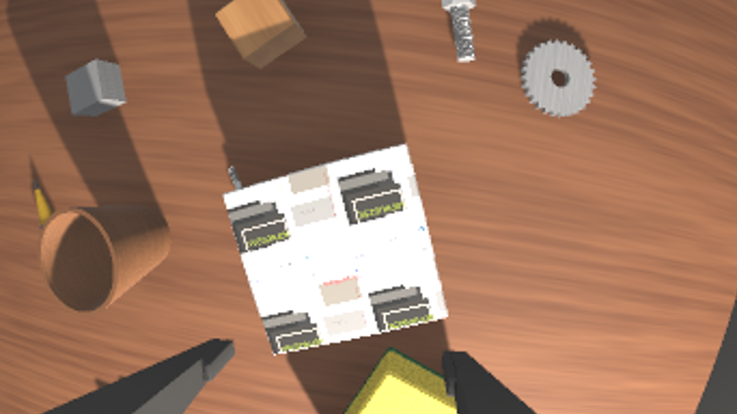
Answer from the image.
Is the block at column 259, row 24 right of the gripper or left of it?
left
Am I, at my fingertips, closer than 30 cm to the box at column 337, row 251? Yes or no?
yes
Am I, at my fingertips, closer than 13 cm to the gear? Yes or no?
no
Tell me the distance from the viewpoint to the cube at column 95, row 89. Measure in cm.
around 25.3 cm
Robot self-check: advance 17 cm in gripper direction; still short of the block at column 259, row 24? Yes or no?
no
Q: in the tool frame, how should the end effector translate to align with the bolt at column 460, row 22? Measure in cm.
right: 5.4 cm / up: 14.8 cm
